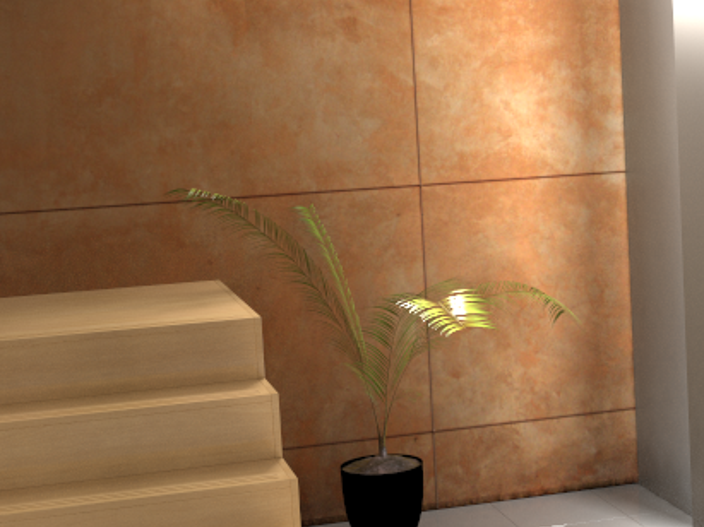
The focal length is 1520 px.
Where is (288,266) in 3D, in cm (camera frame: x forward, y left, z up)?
(548, 22, -1)

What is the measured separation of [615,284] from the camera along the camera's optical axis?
574 centimetres

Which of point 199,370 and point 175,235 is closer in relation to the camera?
point 199,370

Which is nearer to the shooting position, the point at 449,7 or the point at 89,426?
the point at 89,426

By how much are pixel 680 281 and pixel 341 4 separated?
1.56 m

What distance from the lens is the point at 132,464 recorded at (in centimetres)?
417

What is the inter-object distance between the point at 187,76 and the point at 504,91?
1155 mm

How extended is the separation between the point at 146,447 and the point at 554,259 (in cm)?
206

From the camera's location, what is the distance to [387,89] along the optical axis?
5.49 m

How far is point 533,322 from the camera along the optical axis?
5.68 metres

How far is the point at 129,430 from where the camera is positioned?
4.16 meters

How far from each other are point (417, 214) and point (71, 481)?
1.88 metres

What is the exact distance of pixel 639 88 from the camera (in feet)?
18.0

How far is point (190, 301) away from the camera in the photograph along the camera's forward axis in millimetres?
4883

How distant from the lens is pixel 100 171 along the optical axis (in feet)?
17.4

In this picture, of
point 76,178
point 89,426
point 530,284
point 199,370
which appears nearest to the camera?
point 89,426

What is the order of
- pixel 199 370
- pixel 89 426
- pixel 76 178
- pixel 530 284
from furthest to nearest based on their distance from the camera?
pixel 530 284
pixel 76 178
pixel 199 370
pixel 89 426

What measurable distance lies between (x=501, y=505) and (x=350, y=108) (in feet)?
5.18

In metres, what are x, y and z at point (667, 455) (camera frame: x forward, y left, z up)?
(5.52, -1.16, -0.71)

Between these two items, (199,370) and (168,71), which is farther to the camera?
(168,71)

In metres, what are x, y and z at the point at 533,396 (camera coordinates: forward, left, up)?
(5.71, -0.69, -0.50)

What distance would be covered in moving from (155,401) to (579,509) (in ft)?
6.45

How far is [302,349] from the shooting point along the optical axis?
552 centimetres
